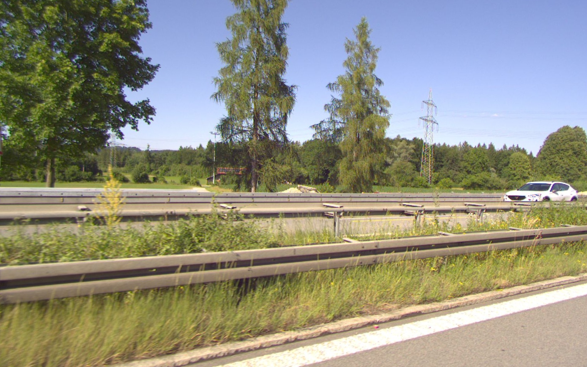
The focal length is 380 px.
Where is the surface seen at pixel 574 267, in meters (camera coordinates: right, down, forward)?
(4.89, 1.41, 6.65)

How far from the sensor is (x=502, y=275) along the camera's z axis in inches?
226

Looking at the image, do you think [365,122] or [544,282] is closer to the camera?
[544,282]

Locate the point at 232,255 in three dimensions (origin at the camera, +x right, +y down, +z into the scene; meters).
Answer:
(-0.64, 0.73, 3.98)

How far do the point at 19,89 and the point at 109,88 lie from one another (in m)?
3.29

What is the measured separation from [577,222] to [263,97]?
51.1 ft

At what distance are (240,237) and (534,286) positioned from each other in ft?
14.7

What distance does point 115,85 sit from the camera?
15958 millimetres

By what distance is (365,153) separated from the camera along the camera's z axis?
2632cm

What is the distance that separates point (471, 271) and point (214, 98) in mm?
19792

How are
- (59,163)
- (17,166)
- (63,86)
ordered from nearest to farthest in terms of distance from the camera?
(63,86)
(59,163)
(17,166)

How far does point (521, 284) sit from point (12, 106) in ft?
55.9

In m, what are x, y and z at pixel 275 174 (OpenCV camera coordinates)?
(-1.07, -0.52, 21.98)

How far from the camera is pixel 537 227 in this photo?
6946mm

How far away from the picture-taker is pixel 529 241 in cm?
693

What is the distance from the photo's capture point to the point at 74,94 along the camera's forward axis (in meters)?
16.0

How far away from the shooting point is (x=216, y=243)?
406 cm

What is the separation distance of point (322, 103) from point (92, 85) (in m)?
16.0

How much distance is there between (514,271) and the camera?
5.88 meters

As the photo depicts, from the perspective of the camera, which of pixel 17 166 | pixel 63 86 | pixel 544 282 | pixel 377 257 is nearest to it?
pixel 377 257

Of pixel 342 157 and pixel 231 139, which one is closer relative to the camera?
pixel 231 139

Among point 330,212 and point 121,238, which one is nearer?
point 121,238

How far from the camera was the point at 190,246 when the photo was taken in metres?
4.31
